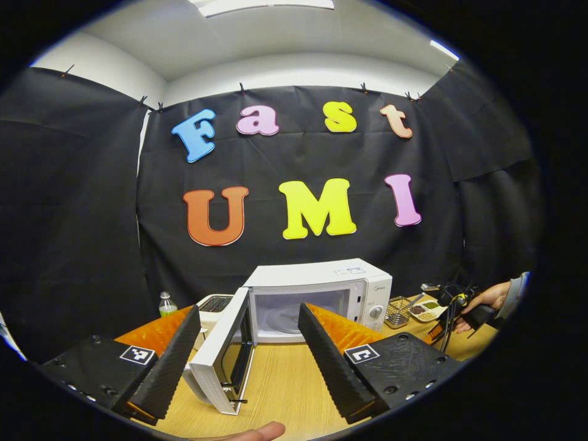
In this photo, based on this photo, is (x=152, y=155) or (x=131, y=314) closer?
(x=131, y=314)

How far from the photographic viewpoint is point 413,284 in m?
0.807

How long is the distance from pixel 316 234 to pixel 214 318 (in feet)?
1.856

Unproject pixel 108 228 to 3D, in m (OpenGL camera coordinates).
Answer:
(-0.751, -0.035, -0.538)

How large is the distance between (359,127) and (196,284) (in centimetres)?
120.6

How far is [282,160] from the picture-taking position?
87.7cm

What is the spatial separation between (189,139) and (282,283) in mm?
894

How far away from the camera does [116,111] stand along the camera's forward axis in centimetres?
52.6

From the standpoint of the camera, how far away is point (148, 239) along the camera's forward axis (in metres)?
0.724

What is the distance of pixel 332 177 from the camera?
88.0 cm

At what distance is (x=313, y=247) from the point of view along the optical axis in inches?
32.73

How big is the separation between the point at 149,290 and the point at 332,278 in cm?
84.4

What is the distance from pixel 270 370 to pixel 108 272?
74.5 cm

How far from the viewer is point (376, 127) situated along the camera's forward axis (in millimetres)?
906

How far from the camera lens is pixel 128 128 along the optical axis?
0.631 metres

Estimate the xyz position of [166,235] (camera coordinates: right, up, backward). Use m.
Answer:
(-0.559, -0.075, -0.735)

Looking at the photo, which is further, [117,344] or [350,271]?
[350,271]

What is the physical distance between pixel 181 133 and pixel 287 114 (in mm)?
575

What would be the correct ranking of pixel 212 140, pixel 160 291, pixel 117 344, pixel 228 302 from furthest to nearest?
1. pixel 212 140
2. pixel 160 291
3. pixel 228 302
4. pixel 117 344

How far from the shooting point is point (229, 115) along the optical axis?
2.834 feet

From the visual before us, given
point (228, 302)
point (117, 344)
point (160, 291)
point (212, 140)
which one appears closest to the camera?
point (117, 344)

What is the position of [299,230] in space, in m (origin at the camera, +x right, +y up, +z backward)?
(0.023, -0.049, -0.838)
